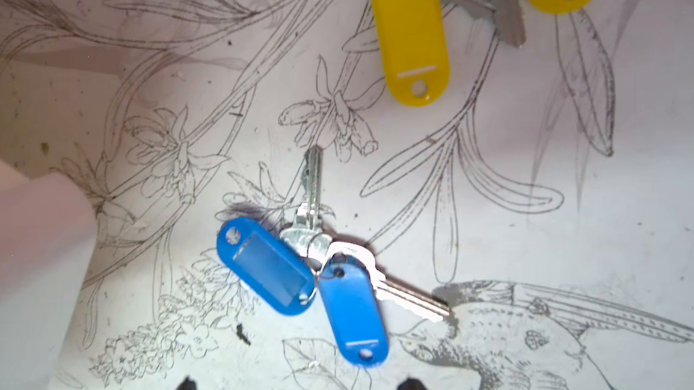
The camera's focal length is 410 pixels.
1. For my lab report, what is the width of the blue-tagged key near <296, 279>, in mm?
The width of the blue-tagged key near <296, 279> is 24 millimeters.
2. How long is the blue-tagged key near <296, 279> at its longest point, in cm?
The real-world length of the blue-tagged key near <296, 279> comes to approximately 5 centimeters.
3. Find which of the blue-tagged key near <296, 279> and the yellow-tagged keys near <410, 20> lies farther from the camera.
Of the two, the blue-tagged key near <296, 279> and the yellow-tagged keys near <410, 20>, the farther is the blue-tagged key.
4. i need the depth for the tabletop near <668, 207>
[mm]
The tabletop near <668, 207> has a depth from the camera of 135 millimeters.
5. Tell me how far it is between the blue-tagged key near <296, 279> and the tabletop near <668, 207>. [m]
A string stretched from the blue-tagged key near <296, 279> to the tabletop near <668, 207> would measure 0.13 meters.
